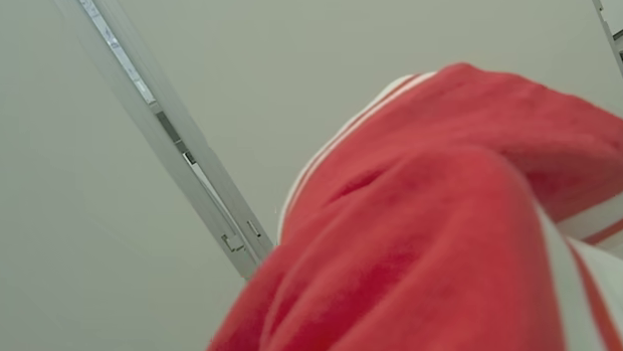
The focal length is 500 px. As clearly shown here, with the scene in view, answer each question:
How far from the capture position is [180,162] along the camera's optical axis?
0.925 m

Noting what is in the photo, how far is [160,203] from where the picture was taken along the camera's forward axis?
91.6cm

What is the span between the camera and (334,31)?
97.4 cm

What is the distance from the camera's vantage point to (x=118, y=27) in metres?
0.895

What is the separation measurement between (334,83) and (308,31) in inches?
4.26

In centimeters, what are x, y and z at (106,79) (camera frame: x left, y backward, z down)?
(33.7, -89.7, -15.9)

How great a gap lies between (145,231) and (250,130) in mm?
253

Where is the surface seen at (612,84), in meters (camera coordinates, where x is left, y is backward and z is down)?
(-0.750, -1.127, -0.230)

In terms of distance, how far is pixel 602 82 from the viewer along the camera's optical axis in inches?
44.06

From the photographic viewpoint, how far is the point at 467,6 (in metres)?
1.036

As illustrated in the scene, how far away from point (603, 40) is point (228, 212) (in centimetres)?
96.7

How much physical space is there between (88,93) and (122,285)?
1.071ft

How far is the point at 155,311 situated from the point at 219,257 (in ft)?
0.452

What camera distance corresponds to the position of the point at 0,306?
86.1cm

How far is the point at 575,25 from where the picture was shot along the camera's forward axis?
3.608 feet

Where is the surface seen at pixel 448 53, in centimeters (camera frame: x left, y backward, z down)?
(-29.1, -102.1, -26.0)

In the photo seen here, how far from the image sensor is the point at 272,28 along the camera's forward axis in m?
0.950

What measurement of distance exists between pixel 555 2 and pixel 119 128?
0.967m
